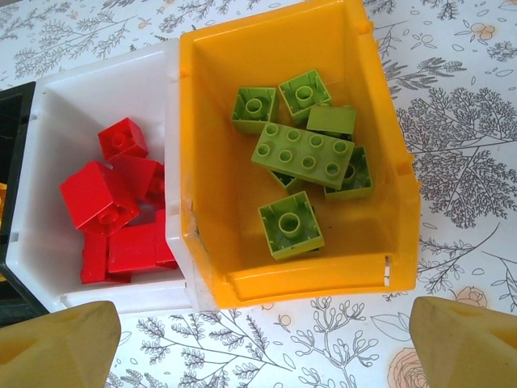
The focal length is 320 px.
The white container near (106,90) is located 0.224 m from the end effector's fingertips.
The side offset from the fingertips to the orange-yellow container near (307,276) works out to 0.026 m right.
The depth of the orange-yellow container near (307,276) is 0.184 m.
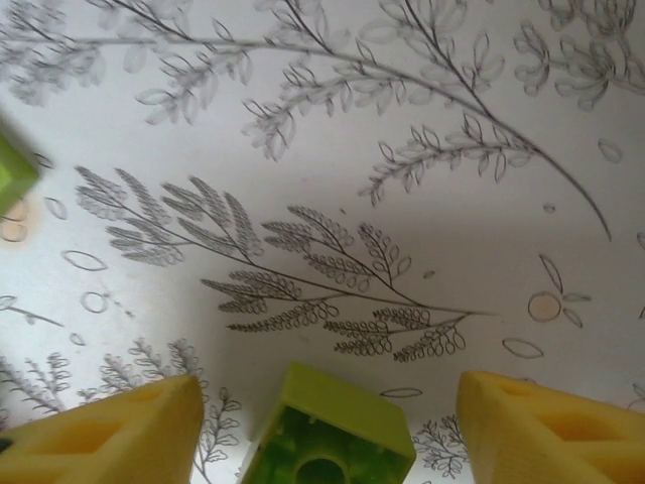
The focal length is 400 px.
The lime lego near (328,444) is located 0.011 m from the end effector's fingertips.
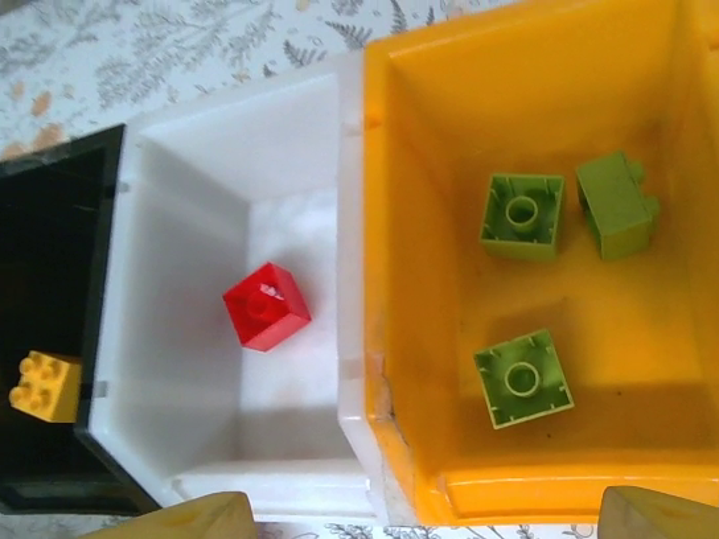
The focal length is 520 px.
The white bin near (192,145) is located 0.212 m from the end effector's fingertips.
